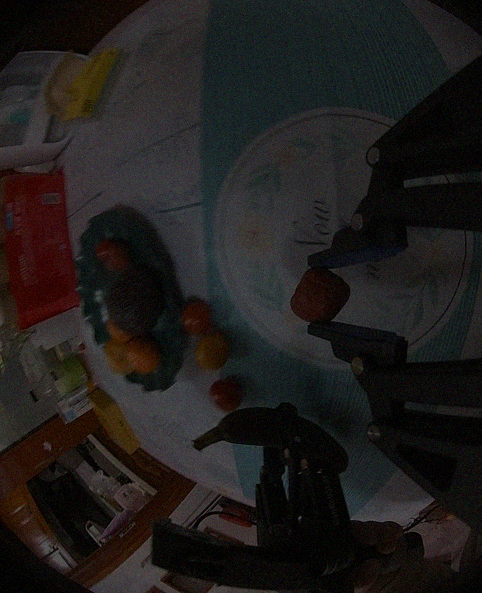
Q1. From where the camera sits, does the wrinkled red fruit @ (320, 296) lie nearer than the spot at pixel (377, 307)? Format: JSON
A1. {"result": true}

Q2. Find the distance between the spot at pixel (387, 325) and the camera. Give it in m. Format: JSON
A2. {"result_m": 0.146}

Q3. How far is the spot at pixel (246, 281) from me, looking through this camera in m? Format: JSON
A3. {"result_m": 0.185}

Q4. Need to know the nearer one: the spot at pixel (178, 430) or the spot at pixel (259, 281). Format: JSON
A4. {"result": "spot at pixel (259, 281)"}

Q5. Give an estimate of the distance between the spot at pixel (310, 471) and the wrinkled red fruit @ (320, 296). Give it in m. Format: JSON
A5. {"result_m": 0.100}

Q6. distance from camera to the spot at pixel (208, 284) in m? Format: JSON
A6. {"result_m": 0.201}

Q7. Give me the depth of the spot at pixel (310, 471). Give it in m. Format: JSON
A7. {"result_m": 0.097}

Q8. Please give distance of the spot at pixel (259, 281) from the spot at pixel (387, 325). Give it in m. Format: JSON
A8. {"result_m": 0.106}

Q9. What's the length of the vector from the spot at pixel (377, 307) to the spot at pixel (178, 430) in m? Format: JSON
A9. {"result_m": 0.358}

